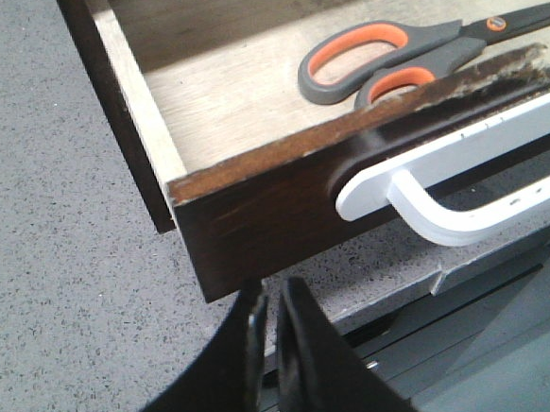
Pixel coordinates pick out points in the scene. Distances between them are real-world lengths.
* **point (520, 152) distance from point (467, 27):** 11.2 cm
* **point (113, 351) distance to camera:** 29.9 cm
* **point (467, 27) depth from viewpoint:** 27.5 cm
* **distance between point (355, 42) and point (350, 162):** 15.1 cm
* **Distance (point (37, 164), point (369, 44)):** 28.0 cm
